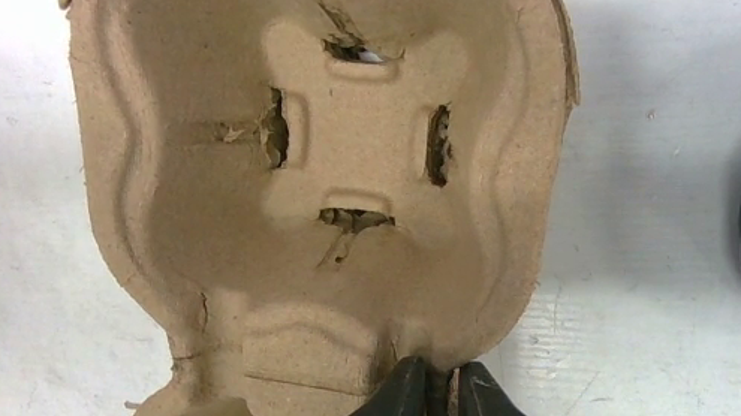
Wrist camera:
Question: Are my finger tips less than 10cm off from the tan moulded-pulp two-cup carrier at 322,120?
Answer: Yes

